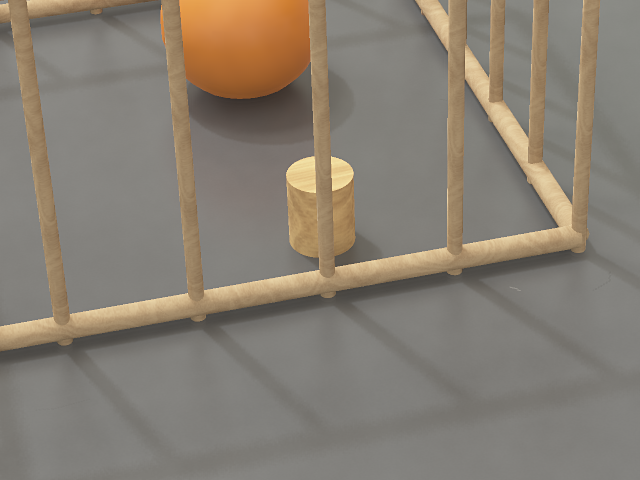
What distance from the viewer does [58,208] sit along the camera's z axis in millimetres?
786

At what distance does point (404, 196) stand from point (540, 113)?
0.07 metres

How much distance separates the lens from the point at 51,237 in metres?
0.68

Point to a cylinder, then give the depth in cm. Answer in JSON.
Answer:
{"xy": [307, 206], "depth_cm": 73.9}

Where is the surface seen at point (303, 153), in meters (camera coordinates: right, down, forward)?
(-0.007, -0.037, 0.815)

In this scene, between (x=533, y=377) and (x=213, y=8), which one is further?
(x=213, y=8)

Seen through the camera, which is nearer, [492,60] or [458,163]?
[458,163]

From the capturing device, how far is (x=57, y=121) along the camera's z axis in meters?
0.84

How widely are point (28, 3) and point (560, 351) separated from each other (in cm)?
35.1

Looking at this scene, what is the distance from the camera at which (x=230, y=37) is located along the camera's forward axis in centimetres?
81.1

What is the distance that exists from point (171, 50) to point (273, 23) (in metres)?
0.17

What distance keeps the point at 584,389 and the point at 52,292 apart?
0.648 feet

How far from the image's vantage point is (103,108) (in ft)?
2.79

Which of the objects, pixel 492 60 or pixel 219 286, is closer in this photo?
pixel 219 286

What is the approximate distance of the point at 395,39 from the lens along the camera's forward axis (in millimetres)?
894

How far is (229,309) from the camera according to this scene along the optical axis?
72.0 cm

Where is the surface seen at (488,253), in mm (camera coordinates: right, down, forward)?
(66, 5, 736)

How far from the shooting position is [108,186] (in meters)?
0.80
